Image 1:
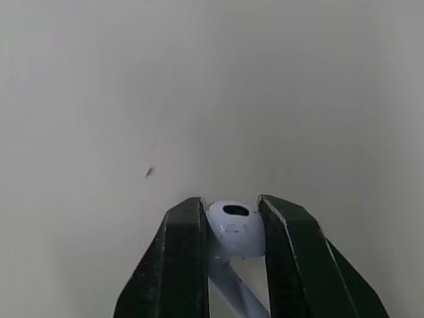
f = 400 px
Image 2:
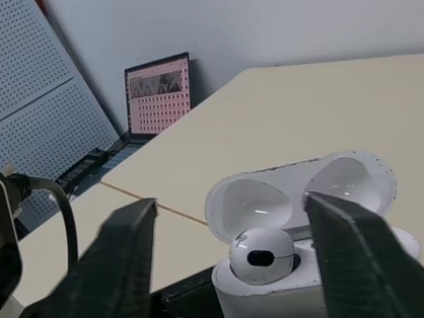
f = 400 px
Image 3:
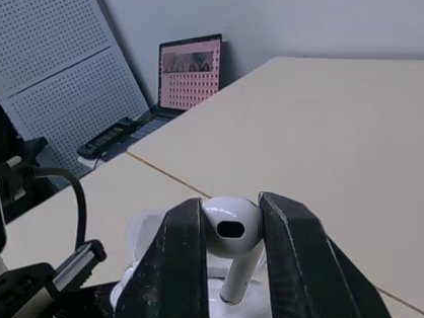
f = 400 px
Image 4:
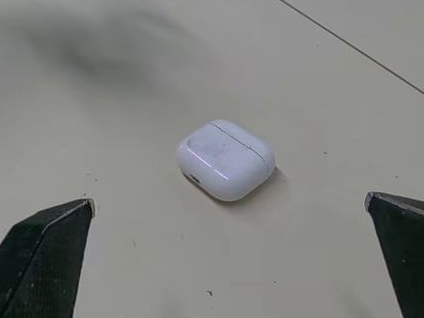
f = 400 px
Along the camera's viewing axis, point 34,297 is 6.5 cm out.
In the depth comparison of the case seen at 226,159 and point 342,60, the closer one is the case seen at 226,159.
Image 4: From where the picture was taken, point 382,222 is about 9.6 cm away.
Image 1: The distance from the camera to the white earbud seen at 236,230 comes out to 8.9 cm.
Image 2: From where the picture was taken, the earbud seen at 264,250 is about 9.8 cm away.
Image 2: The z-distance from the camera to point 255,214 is 10.9 cm.
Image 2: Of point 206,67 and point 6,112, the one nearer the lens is point 206,67.
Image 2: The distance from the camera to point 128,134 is 121.6 cm.
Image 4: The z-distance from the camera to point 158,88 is 29.2 cm.
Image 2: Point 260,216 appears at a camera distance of 10.9 cm.
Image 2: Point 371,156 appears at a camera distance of 10.4 cm.
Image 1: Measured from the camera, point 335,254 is 7.3 cm away.
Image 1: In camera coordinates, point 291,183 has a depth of 10.3 cm.
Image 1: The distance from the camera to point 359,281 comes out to 6.8 cm.
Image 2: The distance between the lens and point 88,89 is 137.1 cm.
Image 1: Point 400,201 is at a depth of 10.5 cm.
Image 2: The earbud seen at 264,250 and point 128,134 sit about 115.4 cm from each other.
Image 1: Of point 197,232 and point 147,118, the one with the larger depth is point 147,118.
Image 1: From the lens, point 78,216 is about 10.4 cm away.
